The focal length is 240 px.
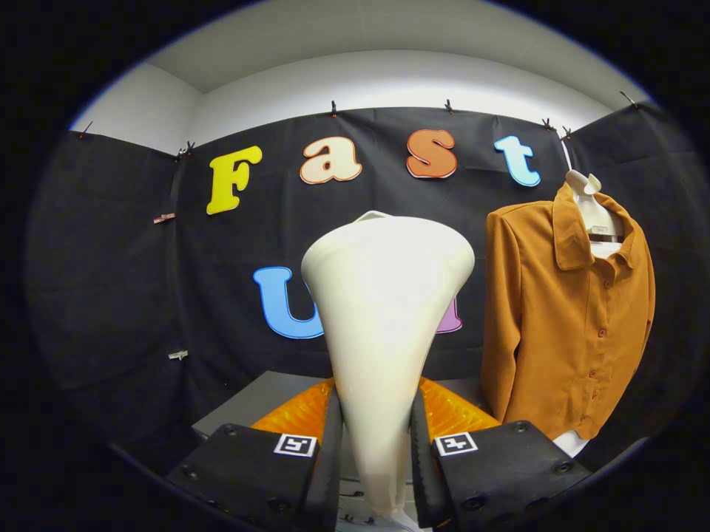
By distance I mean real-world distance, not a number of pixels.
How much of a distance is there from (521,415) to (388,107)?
1.237 meters

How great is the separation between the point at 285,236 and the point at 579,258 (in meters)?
0.882

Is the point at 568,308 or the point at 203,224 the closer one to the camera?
the point at 568,308

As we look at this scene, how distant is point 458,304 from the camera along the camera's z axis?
794 millimetres

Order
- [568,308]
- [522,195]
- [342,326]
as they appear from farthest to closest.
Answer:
[522,195] → [568,308] → [342,326]

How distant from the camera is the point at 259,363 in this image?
0.904m

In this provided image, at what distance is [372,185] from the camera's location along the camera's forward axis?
0.857m

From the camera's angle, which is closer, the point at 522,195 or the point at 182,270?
the point at 522,195

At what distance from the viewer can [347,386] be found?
0.353 ft

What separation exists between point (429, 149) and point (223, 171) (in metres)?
0.895

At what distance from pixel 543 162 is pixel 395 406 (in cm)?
123.3

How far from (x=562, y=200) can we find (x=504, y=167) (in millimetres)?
682

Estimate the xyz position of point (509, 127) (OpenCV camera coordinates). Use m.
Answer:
(0.695, -0.767, 0.779)

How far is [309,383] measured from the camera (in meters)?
0.485

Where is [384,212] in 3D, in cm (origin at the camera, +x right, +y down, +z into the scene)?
(10.6, -22.5, 85.7)

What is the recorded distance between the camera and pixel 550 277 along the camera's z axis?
0.264 meters

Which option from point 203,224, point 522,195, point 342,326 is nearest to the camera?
point 342,326

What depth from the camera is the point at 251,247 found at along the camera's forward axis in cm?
90.4

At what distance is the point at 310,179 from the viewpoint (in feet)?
2.884

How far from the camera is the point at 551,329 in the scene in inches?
9.75

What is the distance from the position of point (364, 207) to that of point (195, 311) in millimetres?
911

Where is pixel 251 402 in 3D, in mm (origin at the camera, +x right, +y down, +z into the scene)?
(-235, 332, 410)

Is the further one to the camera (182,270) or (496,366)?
(182,270)
